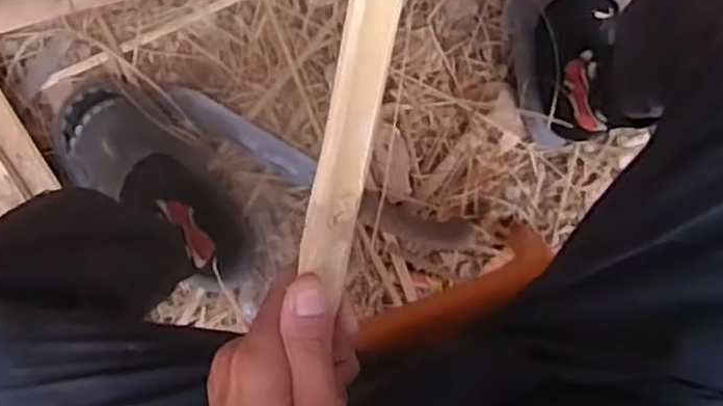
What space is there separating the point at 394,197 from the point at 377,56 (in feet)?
1.93

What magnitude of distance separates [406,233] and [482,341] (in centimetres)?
37.1

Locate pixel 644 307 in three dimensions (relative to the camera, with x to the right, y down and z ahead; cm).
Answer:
(18.8, 7.0, 53.7)

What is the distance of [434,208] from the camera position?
3.059ft

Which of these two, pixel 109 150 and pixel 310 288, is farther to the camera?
pixel 109 150

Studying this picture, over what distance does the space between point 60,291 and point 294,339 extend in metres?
0.23

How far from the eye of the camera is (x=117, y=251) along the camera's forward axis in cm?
64.4

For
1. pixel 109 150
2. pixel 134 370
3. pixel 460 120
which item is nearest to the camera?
pixel 134 370

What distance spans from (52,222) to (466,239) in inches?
18.97

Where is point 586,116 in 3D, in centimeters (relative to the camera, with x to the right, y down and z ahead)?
(22.5, -8.7, 79.6)

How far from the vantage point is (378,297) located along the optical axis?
95.0 cm

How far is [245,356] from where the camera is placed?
0.36m

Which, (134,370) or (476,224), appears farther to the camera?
(476,224)

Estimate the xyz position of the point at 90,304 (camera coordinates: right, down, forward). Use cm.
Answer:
(-18.6, 7.0, 52.8)

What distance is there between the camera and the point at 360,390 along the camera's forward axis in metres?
0.58

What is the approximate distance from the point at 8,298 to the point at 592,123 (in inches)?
22.60

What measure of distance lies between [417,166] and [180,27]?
333 mm

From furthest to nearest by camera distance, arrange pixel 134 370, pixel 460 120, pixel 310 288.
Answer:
pixel 460 120, pixel 134 370, pixel 310 288

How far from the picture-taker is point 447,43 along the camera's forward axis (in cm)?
90.9

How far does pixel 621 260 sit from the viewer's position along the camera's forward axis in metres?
0.53

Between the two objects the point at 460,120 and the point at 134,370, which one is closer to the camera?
the point at 134,370

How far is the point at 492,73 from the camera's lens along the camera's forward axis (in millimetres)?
909

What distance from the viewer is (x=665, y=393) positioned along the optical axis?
0.55m
